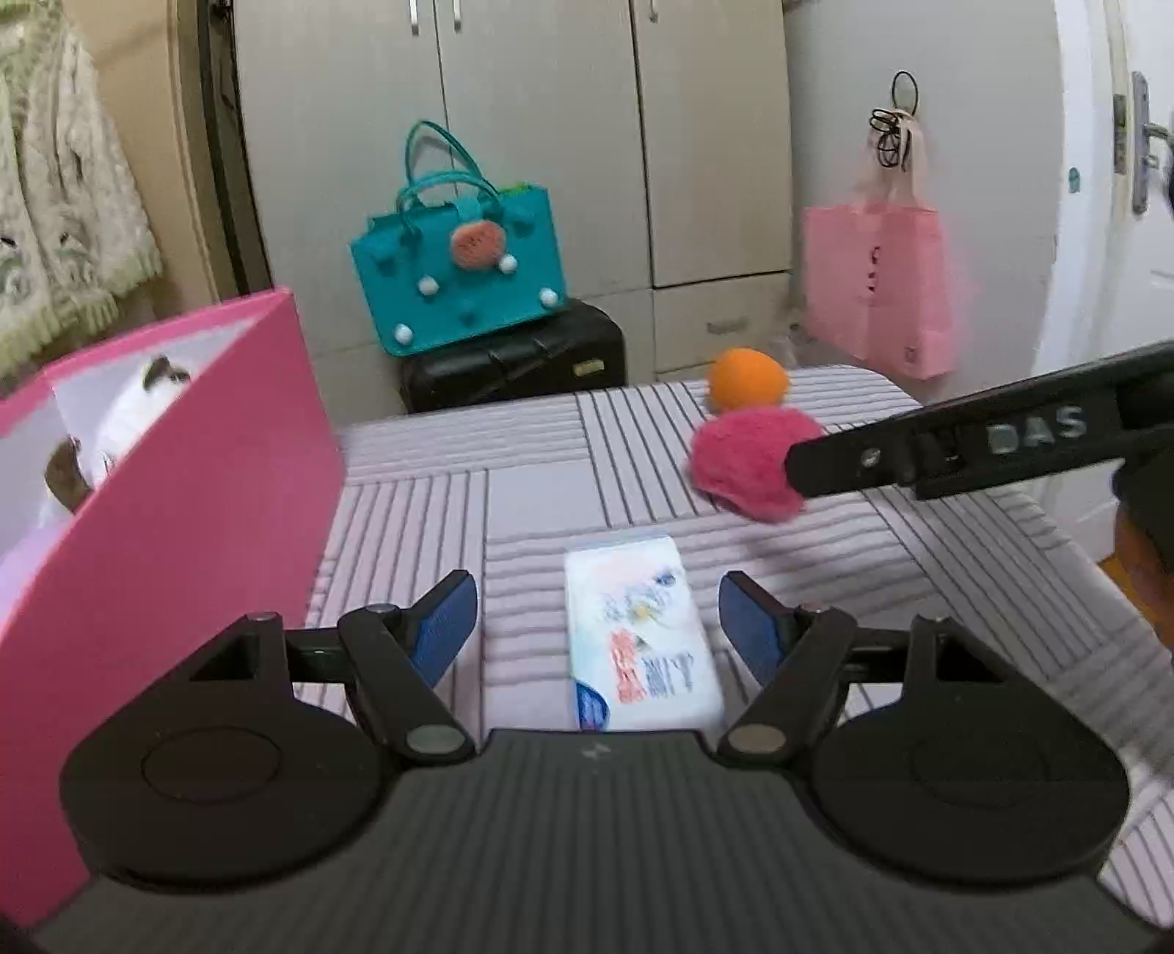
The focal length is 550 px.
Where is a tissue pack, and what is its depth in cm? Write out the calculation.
Position in the image: (643, 635)
Endpoints: (569, 650), (704, 629)
Apparent size = sqrt((704 - 569)^2 + (650 - 629)^2) = 137 px
Physical size: about 4.3 cm
Depth = focal length * physical size / apparent size = 550 * 4.3 / 137 = 17.3 cm
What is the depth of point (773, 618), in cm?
10.9
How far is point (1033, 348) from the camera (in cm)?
56.5
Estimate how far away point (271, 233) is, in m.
0.768
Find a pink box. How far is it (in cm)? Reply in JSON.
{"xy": [184, 485], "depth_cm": 12.8}
